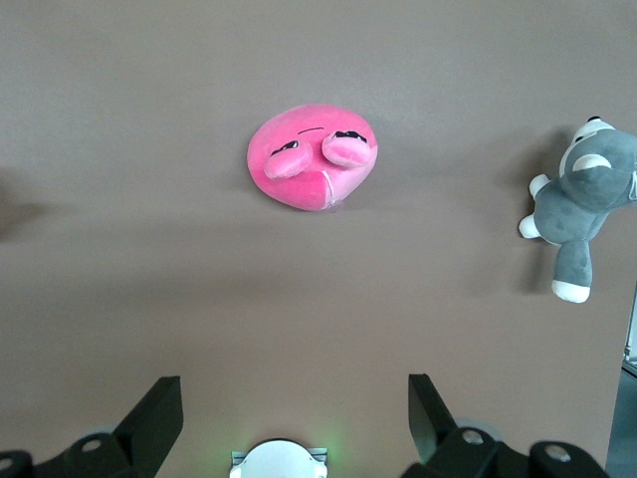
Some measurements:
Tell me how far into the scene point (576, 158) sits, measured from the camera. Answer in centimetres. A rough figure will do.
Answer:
55 cm
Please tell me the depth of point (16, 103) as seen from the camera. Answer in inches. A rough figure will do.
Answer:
23 in
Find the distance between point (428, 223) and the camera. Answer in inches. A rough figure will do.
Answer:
26 in
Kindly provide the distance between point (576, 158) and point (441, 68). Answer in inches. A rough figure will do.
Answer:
10 in
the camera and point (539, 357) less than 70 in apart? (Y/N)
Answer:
Y
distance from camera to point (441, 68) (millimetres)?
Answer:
616 mm
